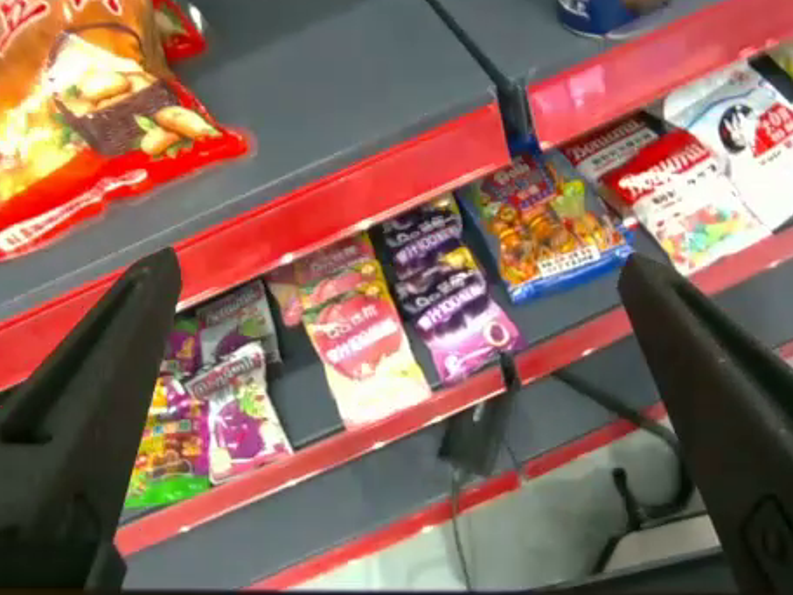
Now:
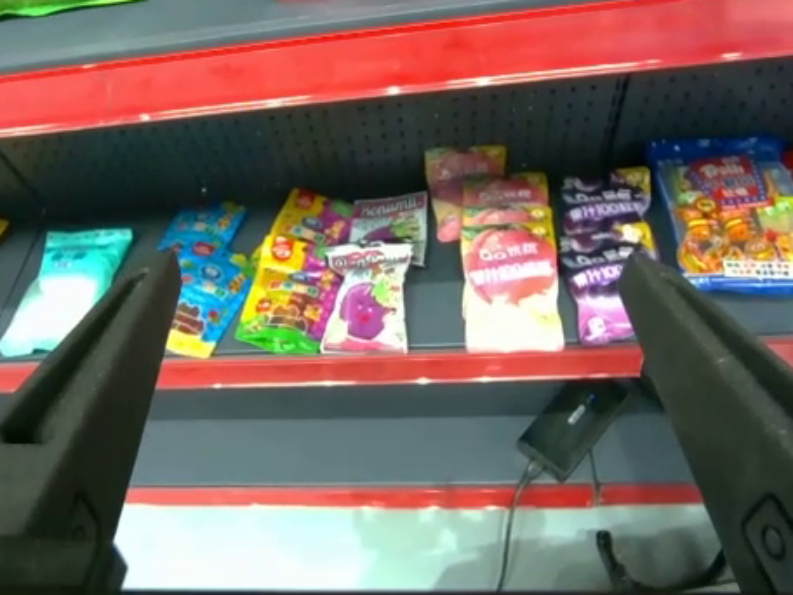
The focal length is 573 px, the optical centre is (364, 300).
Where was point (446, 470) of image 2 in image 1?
[383, 509]
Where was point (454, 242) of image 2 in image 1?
[301, 326]
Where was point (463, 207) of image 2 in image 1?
[298, 286]
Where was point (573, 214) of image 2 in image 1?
[399, 258]
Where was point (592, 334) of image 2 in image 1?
[450, 373]
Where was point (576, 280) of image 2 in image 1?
[421, 325]
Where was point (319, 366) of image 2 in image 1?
[217, 495]
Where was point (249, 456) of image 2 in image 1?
[196, 572]
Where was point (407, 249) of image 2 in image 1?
[260, 350]
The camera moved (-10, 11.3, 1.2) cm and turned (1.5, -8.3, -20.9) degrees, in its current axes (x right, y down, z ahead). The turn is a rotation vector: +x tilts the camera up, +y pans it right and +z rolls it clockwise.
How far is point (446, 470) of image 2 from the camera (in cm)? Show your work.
Same point in image 1: (383, 509)
Lens distortion: small
Without the rotation = (383, 509) rotated by (-1.5, 8.3, 20.9) degrees = (385, 535)
Shift in y = 535 - 470 = 65 px
Pixels from centre = 535 - 300 = 235 px
Depth = (focal length * move down - pixels from centre * move ahead) / shift = (573 * 11.3 - 235 * 1.2) / 65 = (6474.9 - 282) / 65 = 6192.9 / 65 = 95.3 cm
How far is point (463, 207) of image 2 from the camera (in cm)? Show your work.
Same point in image 1: (298, 286)
Lens distortion: small
Without the rotation = (298, 286) rotated by (-1.5, 8.3, 20.9) degrees = (386, 293)
Shift in y = 293 - 207 = 86 px
Pixels from centre = 293 - 300 = -7 px
Depth = (focal length * move down - pixels from centre * move ahead) / shift = (573 * 11.3 - (-7) * 1.2) / 86 = (6474.9 - (-8.4)) / 86 = 6483.3 / 86 = 75.4 cm
